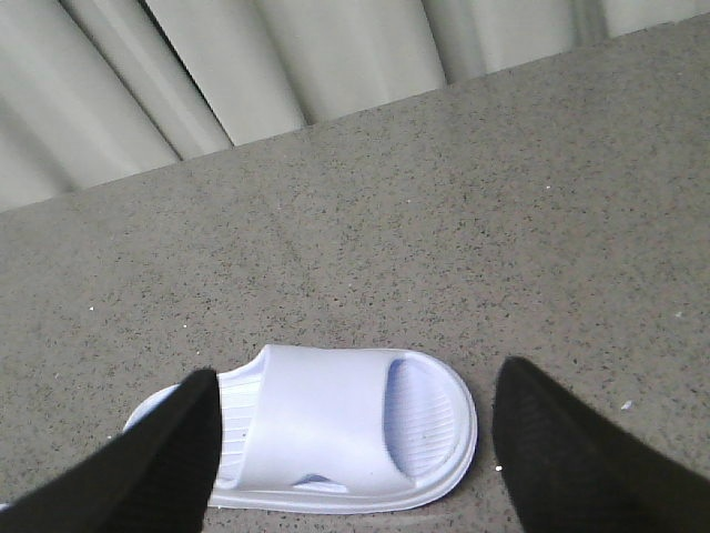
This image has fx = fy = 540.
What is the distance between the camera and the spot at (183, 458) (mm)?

Somewhere near 90 millimetres.

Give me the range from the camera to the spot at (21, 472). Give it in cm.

Around 42.1 centimetres.

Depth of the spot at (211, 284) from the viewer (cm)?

The depth is 50.0 centimetres.

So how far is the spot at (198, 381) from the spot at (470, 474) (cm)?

Straight line: 24.6 centimetres.

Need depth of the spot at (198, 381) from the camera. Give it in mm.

I'd say 104 millimetres.

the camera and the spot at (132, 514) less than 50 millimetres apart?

No.

